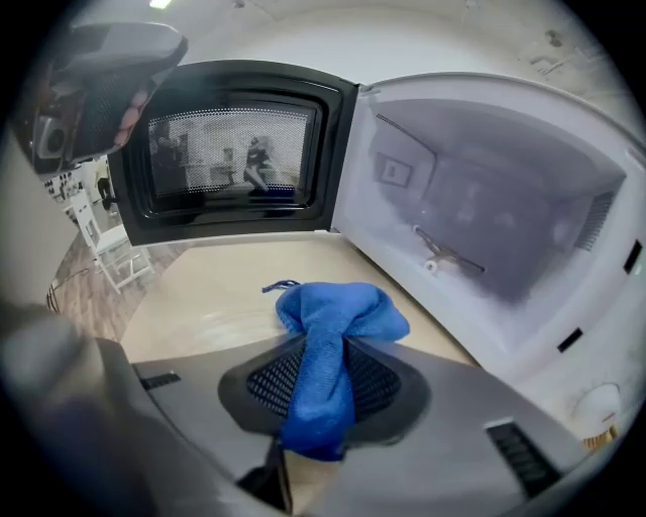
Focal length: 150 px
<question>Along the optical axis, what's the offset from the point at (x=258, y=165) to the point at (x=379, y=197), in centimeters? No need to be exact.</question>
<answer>9 centimeters.</answer>
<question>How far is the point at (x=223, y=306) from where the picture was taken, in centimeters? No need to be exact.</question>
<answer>13 centimeters.</answer>
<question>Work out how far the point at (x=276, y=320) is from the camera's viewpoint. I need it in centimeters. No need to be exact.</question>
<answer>13 centimeters.</answer>
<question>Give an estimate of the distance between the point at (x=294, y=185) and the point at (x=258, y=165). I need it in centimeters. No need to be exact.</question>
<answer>6 centimeters.</answer>
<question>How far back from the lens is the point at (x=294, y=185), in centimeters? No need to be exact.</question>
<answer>22 centimeters.</answer>
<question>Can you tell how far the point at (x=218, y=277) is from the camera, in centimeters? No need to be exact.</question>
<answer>16 centimeters.</answer>
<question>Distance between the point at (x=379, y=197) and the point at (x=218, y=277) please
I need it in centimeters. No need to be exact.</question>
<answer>30 centimeters.</answer>
